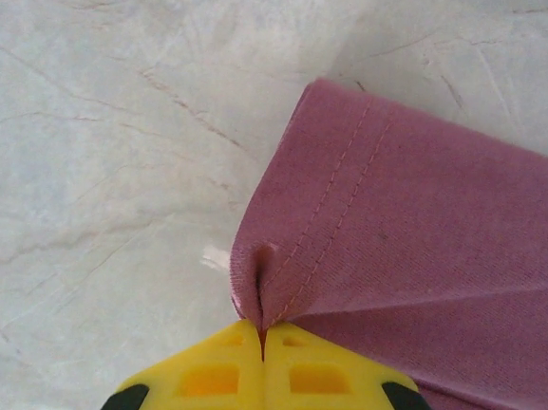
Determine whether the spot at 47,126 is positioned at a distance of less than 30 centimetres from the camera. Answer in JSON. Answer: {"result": true}
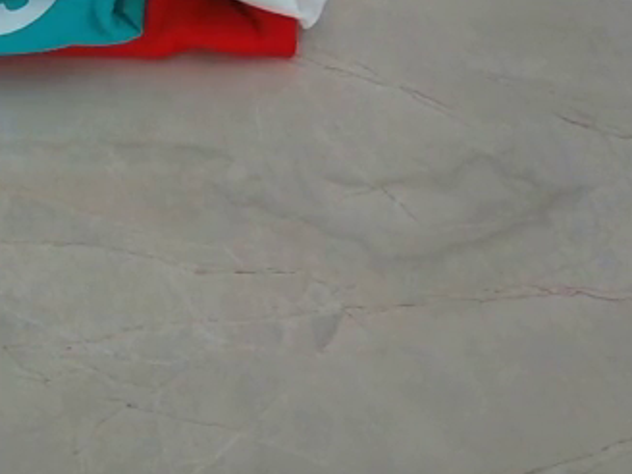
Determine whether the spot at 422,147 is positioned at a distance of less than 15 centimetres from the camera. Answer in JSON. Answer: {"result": false}
